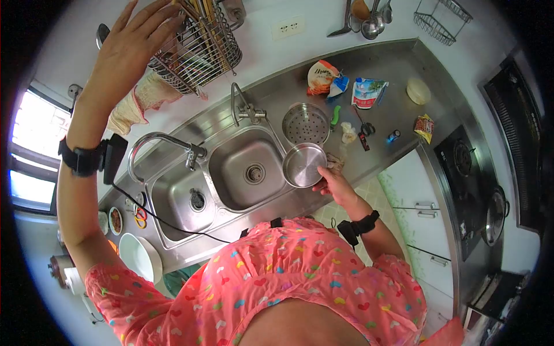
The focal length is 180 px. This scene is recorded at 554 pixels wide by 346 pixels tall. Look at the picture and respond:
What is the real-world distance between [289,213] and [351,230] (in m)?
0.62

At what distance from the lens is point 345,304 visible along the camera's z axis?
16.2 centimetres

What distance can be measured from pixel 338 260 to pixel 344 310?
9.4 cm

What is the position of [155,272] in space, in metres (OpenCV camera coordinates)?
(-0.579, 0.465, 0.556)

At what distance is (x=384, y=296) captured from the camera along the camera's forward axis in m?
0.17

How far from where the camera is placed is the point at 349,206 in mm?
397

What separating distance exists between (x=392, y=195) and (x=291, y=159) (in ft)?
3.23

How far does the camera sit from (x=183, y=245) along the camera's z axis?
0.66 metres

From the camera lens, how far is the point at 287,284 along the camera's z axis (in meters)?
0.20

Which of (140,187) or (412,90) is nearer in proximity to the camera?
(412,90)

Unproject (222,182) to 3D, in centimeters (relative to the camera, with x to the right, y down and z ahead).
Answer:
(-28.0, 5.3, 81.0)

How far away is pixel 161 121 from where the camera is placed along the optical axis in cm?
54.1

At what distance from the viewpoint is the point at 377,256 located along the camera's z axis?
346 millimetres

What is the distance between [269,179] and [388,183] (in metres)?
0.86

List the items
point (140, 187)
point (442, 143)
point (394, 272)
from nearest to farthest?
point (394, 272), point (442, 143), point (140, 187)

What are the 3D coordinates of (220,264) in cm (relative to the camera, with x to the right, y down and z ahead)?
(-9.9, 14.9, 24.5)

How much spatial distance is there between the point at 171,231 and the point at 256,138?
2.070ft

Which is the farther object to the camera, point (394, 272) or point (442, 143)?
point (442, 143)

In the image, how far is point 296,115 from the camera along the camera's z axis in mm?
667

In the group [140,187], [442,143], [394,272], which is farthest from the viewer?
[140,187]

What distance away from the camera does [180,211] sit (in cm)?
85.2

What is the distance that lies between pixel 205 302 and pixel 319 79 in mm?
750
